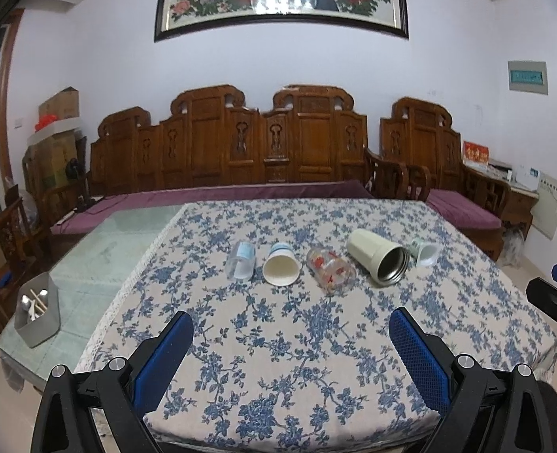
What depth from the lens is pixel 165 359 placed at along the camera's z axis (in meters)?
0.08

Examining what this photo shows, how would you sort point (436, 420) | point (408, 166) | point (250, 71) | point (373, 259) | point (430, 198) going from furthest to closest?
point (250, 71)
point (430, 198)
point (408, 166)
point (373, 259)
point (436, 420)

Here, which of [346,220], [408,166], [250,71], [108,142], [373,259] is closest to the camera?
[373,259]

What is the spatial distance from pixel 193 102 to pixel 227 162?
0.50m

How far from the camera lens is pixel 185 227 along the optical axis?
2.399 feet

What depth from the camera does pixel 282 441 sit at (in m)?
0.20

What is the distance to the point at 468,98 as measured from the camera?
1.30 meters

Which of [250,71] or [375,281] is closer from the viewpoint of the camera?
[375,281]

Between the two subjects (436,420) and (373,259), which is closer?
(436,420)

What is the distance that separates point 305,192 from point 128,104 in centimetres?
149.8

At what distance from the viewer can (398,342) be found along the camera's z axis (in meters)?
0.10

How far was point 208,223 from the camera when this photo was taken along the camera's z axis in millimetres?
755

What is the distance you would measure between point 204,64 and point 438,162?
5.856 ft

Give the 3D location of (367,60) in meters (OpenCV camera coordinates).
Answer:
(0.578, -1.146, 1.298)

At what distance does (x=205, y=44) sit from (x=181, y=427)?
1.88m

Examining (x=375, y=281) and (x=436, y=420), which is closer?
(x=436, y=420)

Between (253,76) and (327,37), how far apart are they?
57.5 cm

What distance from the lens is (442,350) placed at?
0.225 feet

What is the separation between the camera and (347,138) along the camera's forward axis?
1468 mm

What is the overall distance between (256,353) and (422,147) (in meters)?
1.71

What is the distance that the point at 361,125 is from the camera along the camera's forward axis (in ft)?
4.74

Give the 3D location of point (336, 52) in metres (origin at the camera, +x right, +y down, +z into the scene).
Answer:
(0.362, -1.173, 1.289)

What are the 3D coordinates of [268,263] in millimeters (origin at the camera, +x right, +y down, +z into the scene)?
(-19, 71, 464)
